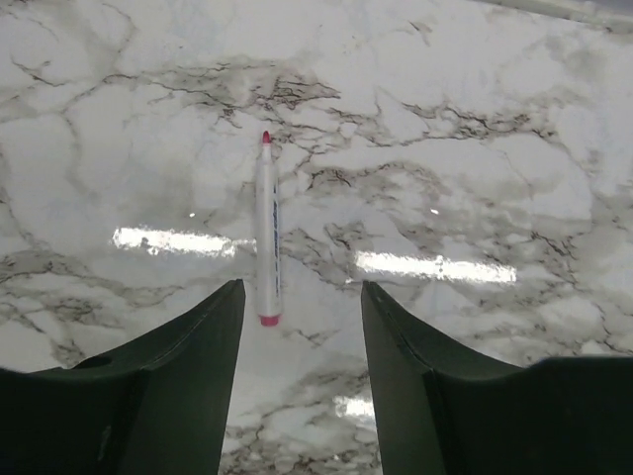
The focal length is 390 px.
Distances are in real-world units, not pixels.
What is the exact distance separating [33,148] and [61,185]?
2.6 cm

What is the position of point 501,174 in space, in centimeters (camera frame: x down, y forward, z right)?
(-4.3, 24.5, 11.6)

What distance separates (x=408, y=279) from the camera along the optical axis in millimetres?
241

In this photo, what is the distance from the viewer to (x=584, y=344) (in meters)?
0.253

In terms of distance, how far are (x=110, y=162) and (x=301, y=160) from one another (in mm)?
111

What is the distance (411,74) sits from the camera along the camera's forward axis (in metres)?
0.238

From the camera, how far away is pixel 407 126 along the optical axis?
0.782 feet

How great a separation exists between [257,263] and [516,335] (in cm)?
17.2

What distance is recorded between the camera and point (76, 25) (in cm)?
21.9

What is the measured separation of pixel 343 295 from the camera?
0.237 meters

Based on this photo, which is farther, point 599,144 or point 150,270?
point 599,144

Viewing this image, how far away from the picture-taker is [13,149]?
0.217 m

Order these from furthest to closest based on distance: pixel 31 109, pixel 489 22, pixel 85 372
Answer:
pixel 489 22, pixel 31 109, pixel 85 372

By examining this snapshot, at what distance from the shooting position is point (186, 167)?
0.226 meters

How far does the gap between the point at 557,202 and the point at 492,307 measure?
0.080 metres

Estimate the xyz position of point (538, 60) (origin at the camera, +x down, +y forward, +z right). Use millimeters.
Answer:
(-116, 245, 140)
